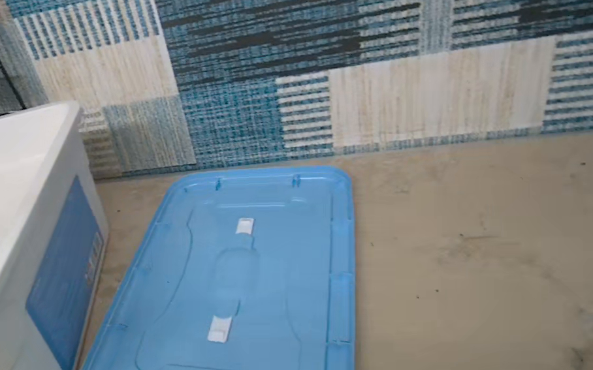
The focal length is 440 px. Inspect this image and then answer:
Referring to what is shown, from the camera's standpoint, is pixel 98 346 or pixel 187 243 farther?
pixel 187 243

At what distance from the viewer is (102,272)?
1.649ft

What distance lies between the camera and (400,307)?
436 mm

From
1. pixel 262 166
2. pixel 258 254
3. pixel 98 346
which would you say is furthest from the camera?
pixel 262 166

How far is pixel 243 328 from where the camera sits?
0.42 metres

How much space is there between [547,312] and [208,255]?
317 mm

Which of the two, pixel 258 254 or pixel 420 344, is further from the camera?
pixel 258 254

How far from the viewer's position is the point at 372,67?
605 mm

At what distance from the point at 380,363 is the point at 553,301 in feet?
0.52

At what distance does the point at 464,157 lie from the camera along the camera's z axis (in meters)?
0.60

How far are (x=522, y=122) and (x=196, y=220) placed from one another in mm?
436

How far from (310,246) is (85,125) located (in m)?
0.41

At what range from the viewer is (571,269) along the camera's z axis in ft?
1.50

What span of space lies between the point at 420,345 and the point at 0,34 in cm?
64.9

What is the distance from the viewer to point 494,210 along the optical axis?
525 mm

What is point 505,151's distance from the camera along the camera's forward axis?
0.60m

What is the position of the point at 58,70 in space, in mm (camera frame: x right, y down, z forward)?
(-356, -161, 603)

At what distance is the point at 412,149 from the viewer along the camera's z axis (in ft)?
2.19

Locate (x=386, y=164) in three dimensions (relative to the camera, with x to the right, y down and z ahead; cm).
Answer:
(10.7, -2.4, 60.7)

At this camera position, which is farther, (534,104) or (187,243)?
(534,104)

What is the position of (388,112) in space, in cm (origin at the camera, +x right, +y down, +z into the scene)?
(11.6, -9.2, 63.9)

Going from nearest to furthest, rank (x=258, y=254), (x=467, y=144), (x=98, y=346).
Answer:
(x=98, y=346) < (x=258, y=254) < (x=467, y=144)

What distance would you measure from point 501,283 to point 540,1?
0.31 metres
